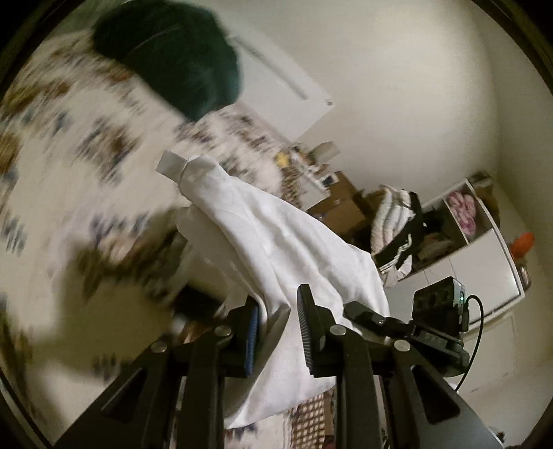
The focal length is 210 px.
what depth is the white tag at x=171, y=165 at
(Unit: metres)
In camera coordinates, the white tag at x=171, y=165 has a depth of 0.12 metres.
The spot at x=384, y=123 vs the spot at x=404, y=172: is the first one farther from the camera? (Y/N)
N
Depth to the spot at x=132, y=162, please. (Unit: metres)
The estimated depth of the spot at x=132, y=162 from the camera is 0.45 metres.
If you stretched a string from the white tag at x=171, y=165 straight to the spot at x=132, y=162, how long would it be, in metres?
The straight-line distance between the white tag at x=171, y=165 and the spot at x=132, y=162 is 0.48 metres.
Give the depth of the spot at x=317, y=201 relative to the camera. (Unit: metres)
Relative to the camera, the spot at x=317, y=201 sits at a depth of 1.66 metres.
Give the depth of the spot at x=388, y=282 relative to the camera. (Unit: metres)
The distance from the camera to the spot at x=388, y=282 is 1.51 metres.
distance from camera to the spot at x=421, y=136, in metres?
In this image, the depth of the spot at x=421, y=136 is roughly 1.49 metres.
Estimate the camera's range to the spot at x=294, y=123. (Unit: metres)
In this image, the depth of the spot at x=294, y=123 is roughly 1.34 metres.
